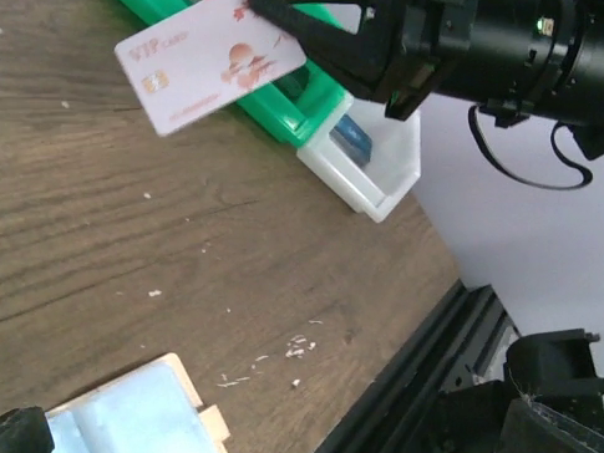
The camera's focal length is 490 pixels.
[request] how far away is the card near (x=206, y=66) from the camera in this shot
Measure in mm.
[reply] 248 millimeters.
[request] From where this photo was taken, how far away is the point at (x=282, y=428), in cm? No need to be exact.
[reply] 34 centimeters.
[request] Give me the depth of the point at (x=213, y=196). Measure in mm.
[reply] 407 millimeters.
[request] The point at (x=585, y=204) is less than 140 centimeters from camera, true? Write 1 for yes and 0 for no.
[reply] 1
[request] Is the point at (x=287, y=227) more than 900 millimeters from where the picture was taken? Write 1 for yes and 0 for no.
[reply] 0
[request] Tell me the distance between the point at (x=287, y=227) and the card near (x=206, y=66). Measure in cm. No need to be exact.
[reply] 23 centimeters.
